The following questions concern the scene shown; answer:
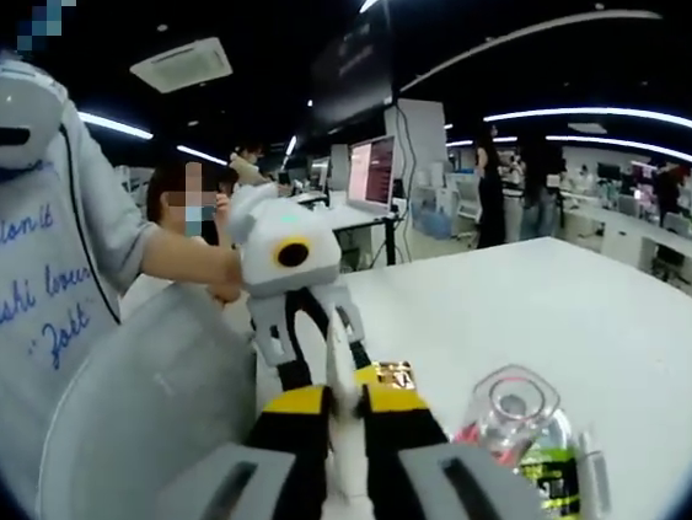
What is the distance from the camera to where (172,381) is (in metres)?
0.21

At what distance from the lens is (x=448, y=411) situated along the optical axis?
0.24 meters

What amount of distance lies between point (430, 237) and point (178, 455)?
3.74 meters

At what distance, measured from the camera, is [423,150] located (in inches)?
172.40

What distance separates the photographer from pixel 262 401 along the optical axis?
28.3 centimetres

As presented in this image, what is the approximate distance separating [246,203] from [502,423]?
0.21m

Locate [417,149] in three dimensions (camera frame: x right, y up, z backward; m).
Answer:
(1.318, 2.075, -4.378)

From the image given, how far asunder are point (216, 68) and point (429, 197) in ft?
11.58

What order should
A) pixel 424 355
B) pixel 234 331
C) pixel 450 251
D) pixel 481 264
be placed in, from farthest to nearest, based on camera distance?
pixel 450 251
pixel 481 264
pixel 234 331
pixel 424 355

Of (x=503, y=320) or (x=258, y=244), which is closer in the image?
(x=258, y=244)

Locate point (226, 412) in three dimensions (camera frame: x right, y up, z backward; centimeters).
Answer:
(-14.9, -18.7, -25.4)

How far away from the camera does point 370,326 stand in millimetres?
438

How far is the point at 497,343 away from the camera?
0.34 meters

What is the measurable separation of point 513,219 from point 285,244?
2934mm

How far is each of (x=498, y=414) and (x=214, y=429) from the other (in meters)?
0.29

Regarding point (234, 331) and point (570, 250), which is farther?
point (570, 250)

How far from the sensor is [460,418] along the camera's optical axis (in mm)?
227

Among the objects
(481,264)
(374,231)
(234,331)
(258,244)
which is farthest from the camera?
(374,231)

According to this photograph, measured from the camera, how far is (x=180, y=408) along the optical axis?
200 millimetres

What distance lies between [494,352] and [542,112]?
17.152ft

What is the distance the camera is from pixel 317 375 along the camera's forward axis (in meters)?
0.33

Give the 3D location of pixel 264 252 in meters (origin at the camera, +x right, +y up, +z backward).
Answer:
(-0.056, 0.005, -0.172)

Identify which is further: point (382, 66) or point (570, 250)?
point (570, 250)
